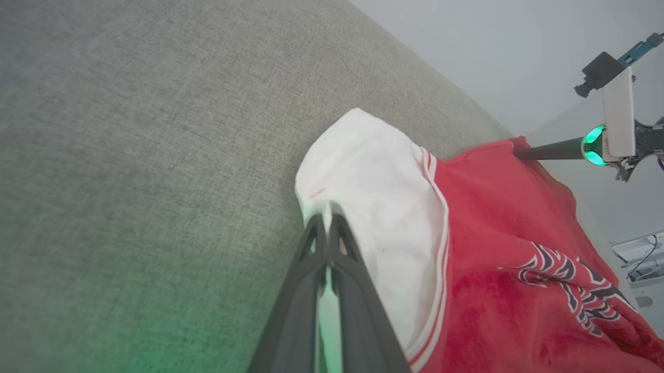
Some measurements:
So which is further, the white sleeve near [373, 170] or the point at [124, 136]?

the white sleeve near [373, 170]

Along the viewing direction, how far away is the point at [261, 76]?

roughly 13.9 cm

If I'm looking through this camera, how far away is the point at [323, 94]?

roughly 15.8 cm

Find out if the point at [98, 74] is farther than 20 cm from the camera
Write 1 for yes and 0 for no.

0

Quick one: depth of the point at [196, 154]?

roughly 10.6 cm

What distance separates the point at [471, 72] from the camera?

roughly 55.8 cm

